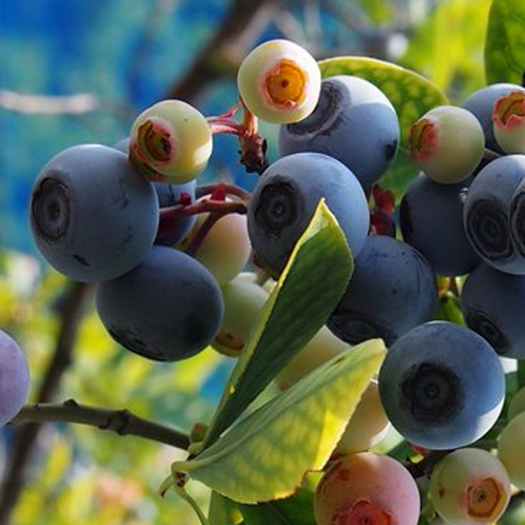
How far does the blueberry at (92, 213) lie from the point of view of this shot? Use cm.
20.3
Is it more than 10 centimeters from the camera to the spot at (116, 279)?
yes
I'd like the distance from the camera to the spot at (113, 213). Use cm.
20.3
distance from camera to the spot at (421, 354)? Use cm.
19.6
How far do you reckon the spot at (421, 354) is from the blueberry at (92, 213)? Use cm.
4.0
